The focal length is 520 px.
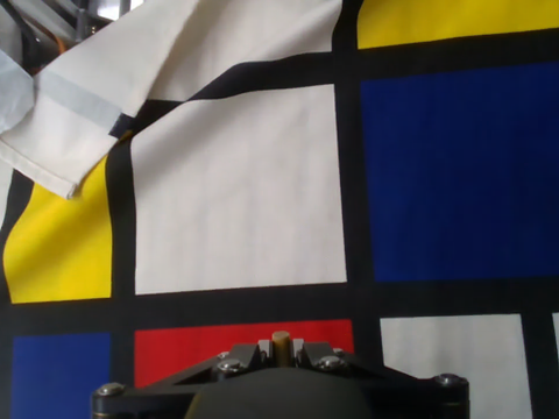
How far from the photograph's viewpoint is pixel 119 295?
0.412 metres

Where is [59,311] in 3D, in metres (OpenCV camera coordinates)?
(-0.172, 0.080, 0.418)

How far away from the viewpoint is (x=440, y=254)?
37.7 cm

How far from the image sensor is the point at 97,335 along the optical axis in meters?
0.410

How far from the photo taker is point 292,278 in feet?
1.286

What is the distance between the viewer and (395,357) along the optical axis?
1.213ft

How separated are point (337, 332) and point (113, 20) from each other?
1.037ft

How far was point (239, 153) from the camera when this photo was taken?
41.4cm

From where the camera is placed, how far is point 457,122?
0.390 meters

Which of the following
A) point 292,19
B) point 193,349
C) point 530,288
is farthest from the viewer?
point 292,19

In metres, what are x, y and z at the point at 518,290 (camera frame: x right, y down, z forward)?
(0.167, 0.056, 0.365)

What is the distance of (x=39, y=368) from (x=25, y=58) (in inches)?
9.67

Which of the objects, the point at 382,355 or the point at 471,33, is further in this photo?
the point at 471,33

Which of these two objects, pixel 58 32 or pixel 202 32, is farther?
pixel 202 32

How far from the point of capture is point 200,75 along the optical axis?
0.426 m

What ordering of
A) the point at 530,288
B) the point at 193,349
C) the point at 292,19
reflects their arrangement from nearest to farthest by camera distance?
the point at 530,288, the point at 193,349, the point at 292,19

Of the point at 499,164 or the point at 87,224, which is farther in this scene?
the point at 87,224

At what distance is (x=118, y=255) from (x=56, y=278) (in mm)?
52

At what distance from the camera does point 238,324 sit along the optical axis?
39.3cm

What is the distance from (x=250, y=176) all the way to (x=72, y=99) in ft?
0.499

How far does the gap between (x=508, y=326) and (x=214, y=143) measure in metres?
0.254

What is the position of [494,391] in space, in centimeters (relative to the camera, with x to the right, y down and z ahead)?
(14.6, 12.4, 35.7)

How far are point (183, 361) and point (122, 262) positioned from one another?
90 millimetres
